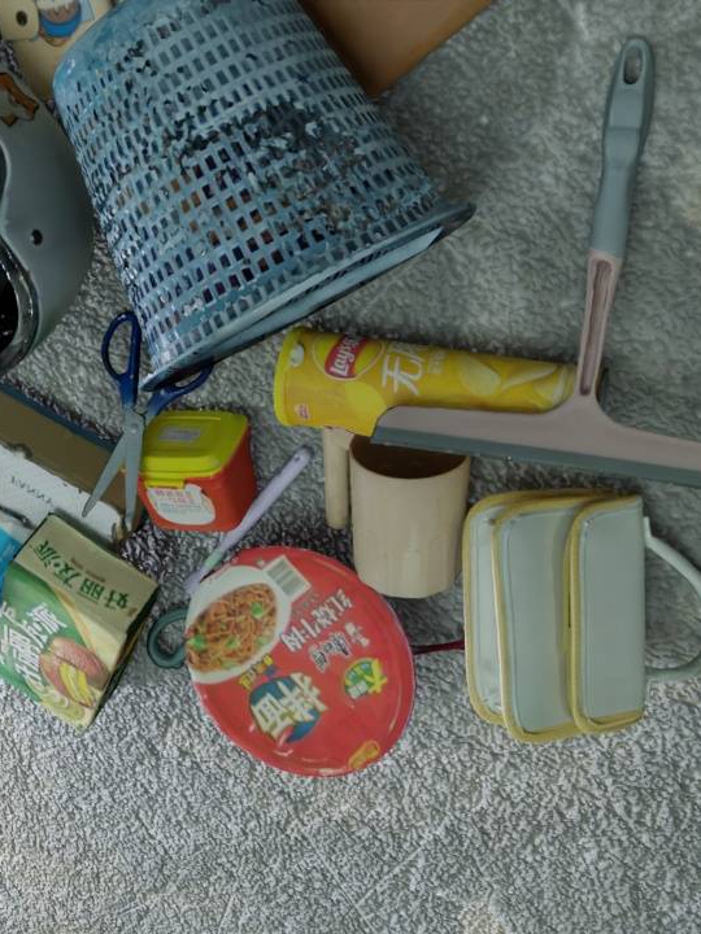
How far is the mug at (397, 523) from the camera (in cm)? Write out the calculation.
Edge pixels: (394, 447), (394, 597)
Physical size across the line of sight ≈ 10.9 cm
Apparent size = 597 - 447 = 150 px
Focal length ≈ 1190 px
Distance from the camera = focal length × physical size / apparent size = 1190 × 10.9 / 150 = 86.5 cm
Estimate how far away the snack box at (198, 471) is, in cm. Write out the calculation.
Edge pixels: (197, 410), (197, 531)
Physical size across the line of sight ≈ 9.4 cm
Apparent size = 531 - 410 = 121 px
Distance from the camera = focal length × physical size / apparent size = 1190 × 9.4 / 121 = 92.4 cm
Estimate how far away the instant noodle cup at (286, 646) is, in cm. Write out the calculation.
Edge pixels: (299, 548), (299, 775)
Physical size across the line of sight ≈ 18.0 cm
Apparent size = 775 - 548 = 227 px
Distance from the camera = focal length × physical size / apparent size = 1190 × 18.0 / 227 = 94.4 cm
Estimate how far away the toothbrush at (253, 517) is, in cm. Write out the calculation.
Edge pixels: (311, 448), (185, 590)
Physical size across the line of sight ≈ 15.4 cm
Apparent size = √((311 - 185)² + (590 - 448)²) = 190 px
Distance from the camera = focal length × physical size / apparent size = 1190 × 15.4 / 190 = 96.5 cm
